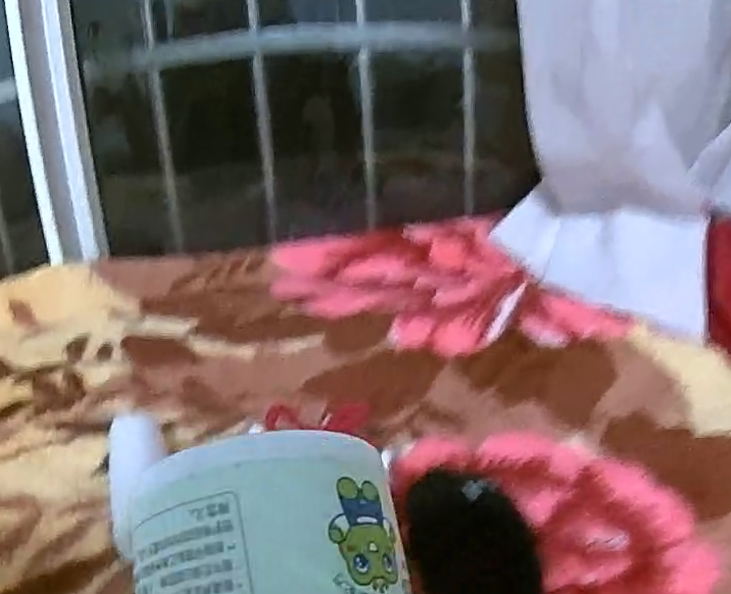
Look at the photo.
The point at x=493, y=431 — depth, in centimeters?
35.2 centimeters
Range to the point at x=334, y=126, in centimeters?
66.4 centimeters
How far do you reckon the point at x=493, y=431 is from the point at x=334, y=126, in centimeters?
42.1 centimeters
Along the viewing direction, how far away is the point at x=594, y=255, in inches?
19.4 inches
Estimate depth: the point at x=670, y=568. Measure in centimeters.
25.3 centimeters
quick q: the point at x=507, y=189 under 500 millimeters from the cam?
No
